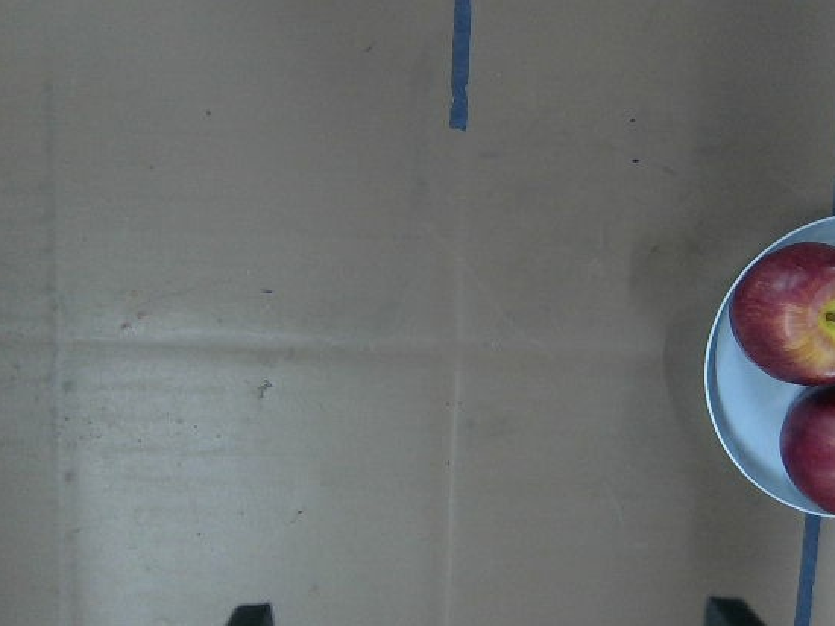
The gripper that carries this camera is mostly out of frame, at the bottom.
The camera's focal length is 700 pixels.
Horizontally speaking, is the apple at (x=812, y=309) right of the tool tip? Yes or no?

yes

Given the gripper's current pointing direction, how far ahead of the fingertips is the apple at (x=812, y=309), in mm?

208 mm

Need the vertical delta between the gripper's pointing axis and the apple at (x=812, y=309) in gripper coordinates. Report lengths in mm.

67 mm up

